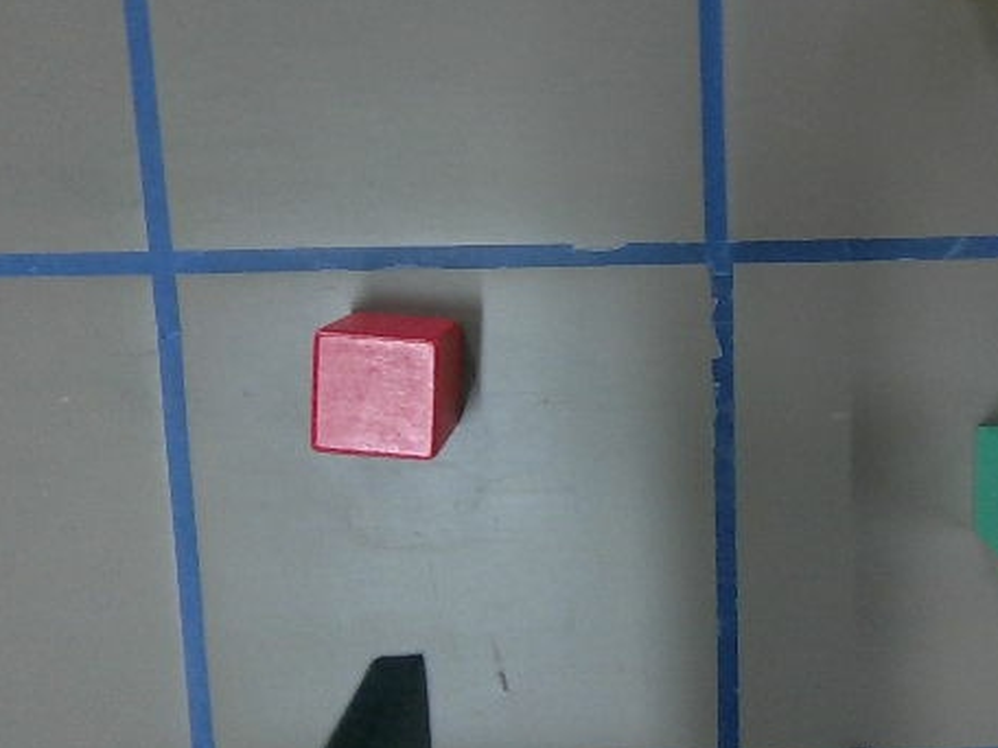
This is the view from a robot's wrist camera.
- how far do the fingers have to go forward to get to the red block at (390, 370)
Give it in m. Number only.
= 0.23
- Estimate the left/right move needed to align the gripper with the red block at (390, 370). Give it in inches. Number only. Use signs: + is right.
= -5
